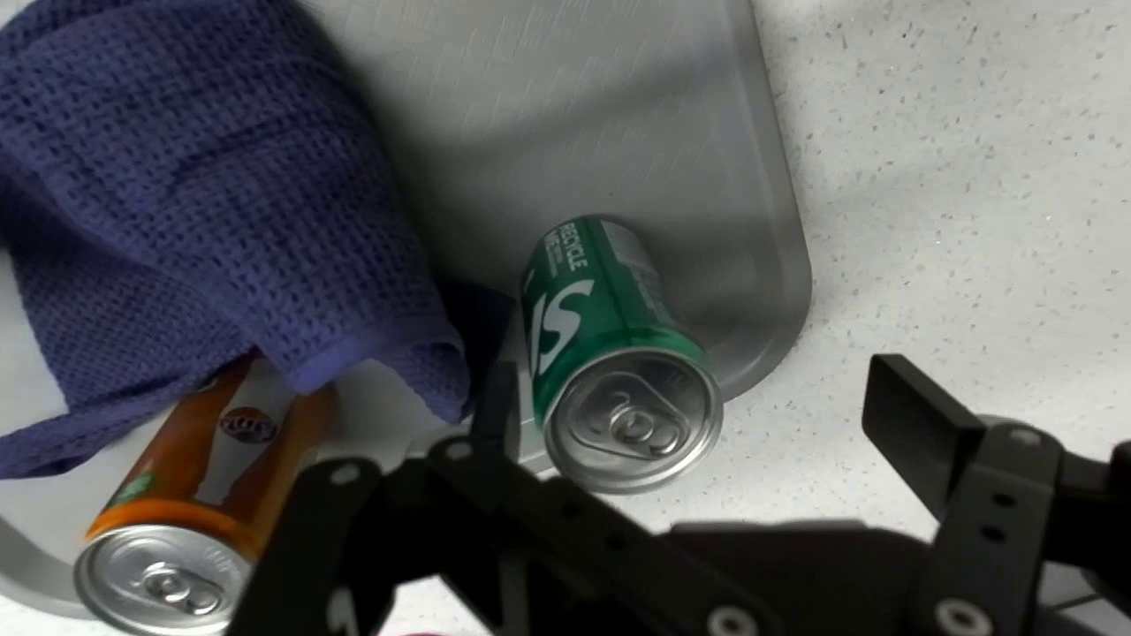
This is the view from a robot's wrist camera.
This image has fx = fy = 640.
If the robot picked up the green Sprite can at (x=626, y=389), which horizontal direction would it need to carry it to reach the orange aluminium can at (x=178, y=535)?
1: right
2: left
2: left
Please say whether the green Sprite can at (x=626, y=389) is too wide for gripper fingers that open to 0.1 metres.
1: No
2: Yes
1: No
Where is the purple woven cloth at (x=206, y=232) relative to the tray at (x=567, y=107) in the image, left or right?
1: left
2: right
1: left
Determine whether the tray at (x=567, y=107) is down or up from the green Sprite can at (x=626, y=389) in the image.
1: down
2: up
2: up
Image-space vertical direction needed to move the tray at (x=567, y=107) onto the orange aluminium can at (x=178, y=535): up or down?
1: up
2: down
2: down
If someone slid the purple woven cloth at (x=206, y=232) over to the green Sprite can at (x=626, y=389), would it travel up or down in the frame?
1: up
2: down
2: down
